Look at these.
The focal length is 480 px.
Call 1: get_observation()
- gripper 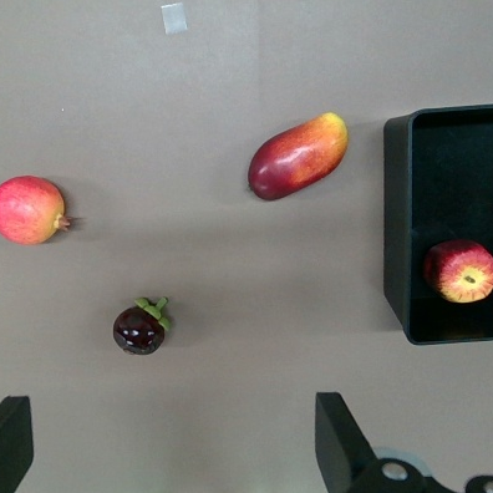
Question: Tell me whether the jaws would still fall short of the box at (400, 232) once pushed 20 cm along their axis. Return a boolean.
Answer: True

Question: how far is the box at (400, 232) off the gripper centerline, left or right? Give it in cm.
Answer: Right 21.1 cm.

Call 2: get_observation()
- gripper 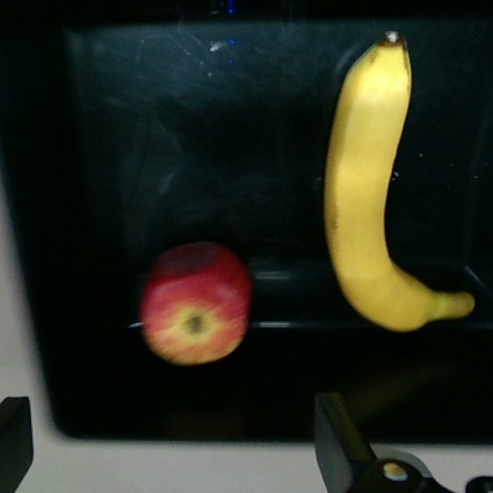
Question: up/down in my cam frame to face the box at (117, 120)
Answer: Up.

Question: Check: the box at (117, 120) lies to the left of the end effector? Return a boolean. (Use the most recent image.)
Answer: True

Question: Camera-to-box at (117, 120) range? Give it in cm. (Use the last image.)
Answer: 29.8 cm.

